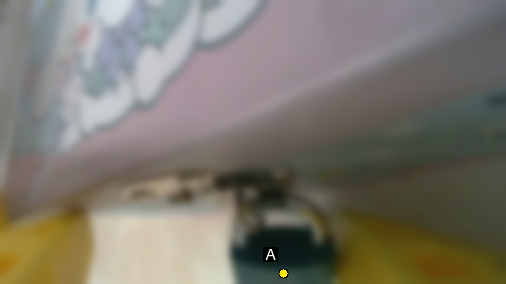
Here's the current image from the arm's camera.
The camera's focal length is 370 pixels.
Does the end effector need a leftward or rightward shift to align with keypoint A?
right
